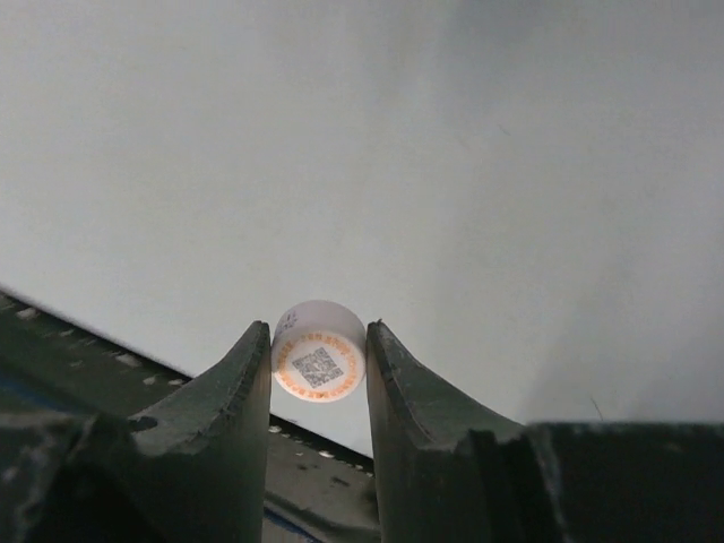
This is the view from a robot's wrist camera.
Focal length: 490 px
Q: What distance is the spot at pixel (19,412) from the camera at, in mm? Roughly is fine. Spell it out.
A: three hundred fifteen millimetres
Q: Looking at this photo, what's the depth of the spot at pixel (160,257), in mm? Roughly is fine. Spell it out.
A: two hundred sixty-seven millimetres
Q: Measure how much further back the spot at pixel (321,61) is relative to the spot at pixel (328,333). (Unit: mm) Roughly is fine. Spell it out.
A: eighty-eight millimetres
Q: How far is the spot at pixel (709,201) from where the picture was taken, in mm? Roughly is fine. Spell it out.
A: two hundred ten millimetres
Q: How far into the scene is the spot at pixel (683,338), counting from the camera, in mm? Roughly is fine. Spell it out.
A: two hundred twenty-five millimetres
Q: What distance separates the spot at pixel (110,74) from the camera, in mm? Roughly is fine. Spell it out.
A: two hundred forty-five millimetres
